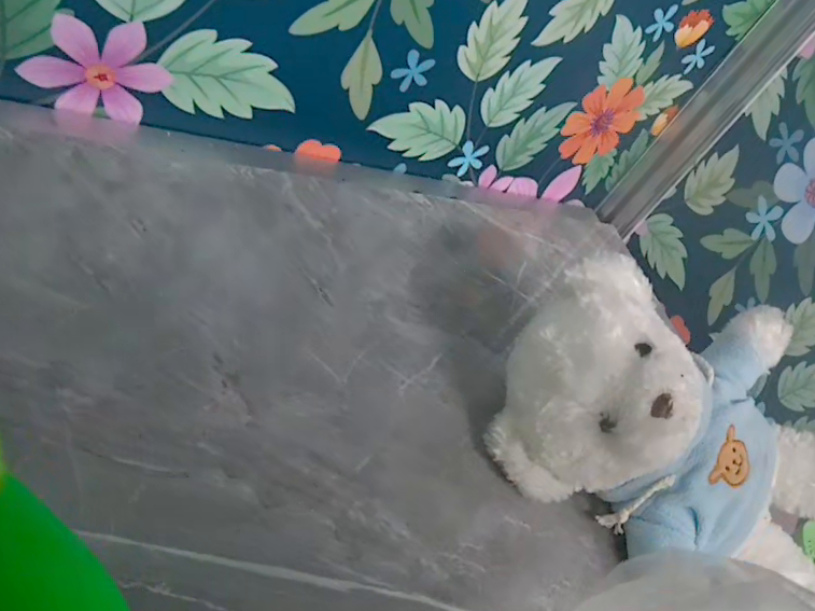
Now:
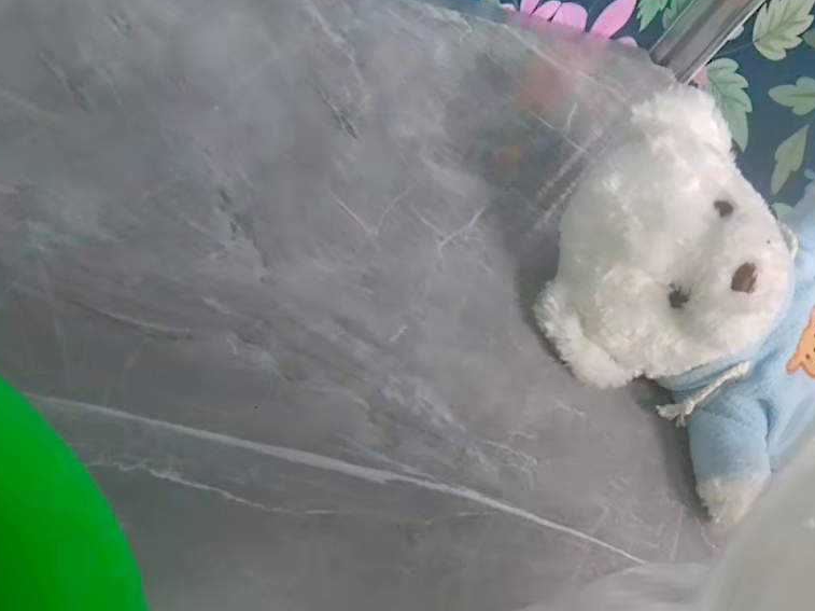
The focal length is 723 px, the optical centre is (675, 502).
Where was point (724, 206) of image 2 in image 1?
[643, 347]
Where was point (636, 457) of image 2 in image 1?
[577, 562]
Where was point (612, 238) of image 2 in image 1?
[548, 377]
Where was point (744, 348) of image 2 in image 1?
[668, 464]
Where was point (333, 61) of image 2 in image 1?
[313, 243]
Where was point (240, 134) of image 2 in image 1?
[232, 307]
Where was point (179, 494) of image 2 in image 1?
[169, 605]
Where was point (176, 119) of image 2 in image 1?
[180, 299]
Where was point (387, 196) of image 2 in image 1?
[355, 350]
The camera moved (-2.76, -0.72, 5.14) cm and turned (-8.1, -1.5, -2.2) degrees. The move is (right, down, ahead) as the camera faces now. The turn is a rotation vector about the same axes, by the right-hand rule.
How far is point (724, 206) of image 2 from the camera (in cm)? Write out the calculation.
Match in image 1: (643, 347)
Lens distortion: small, but non-square pixels can throw off triangulation
Depth by eye ≈ 35.8 cm
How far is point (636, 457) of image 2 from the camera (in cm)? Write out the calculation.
Match in image 1: (577, 562)
Lens distortion: small
Without the rotation = (577, 562) rotated by (8.1, 1.5, 2.2) degrees = (596, 456)
Disparity in x = 596 - 636 = -40 px
Pixels from centre = 596 - 675 = -79 px
Depth = (focal length × move right - pixels from centre × move ahead) / disparity = (723 × (-2.76) - (-79) × 5.14) / (-40) = (-1995.48 - (-406.06)) / (-40) = -1589.42 / (-40) = 39.7 cm
